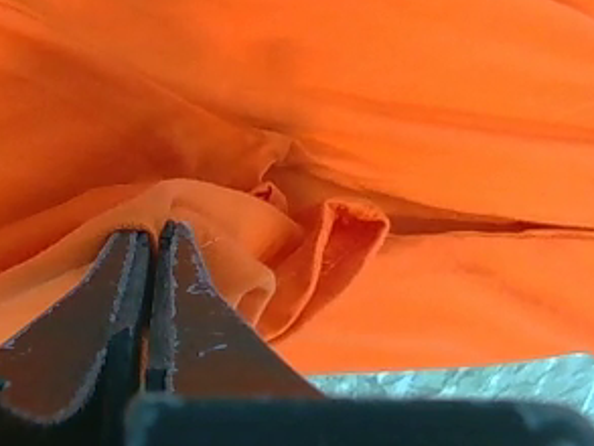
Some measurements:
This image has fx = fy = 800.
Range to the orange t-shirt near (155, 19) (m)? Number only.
0.271
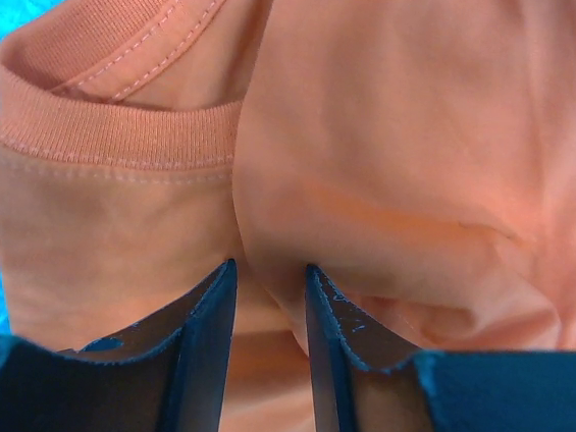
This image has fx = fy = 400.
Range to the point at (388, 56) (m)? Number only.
0.123
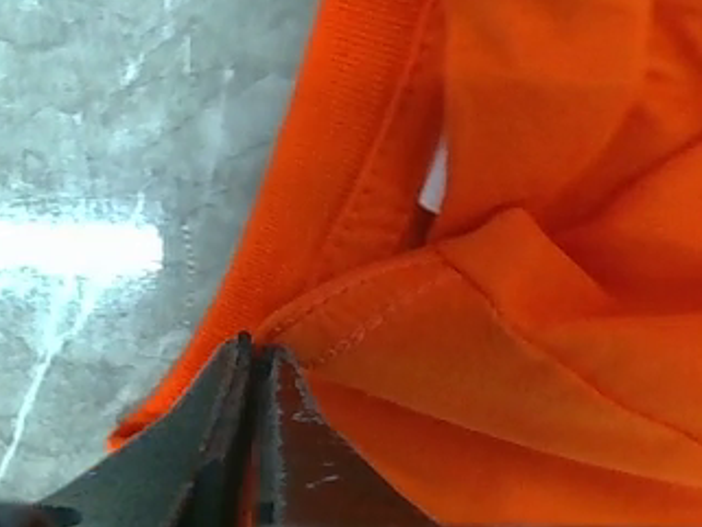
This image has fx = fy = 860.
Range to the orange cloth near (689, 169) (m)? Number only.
0.148
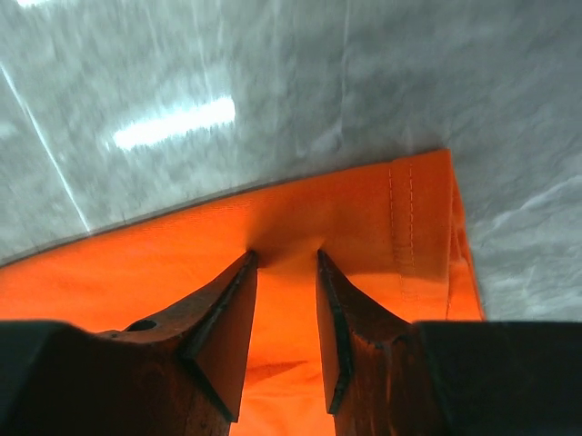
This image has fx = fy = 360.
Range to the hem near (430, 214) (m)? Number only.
0.126
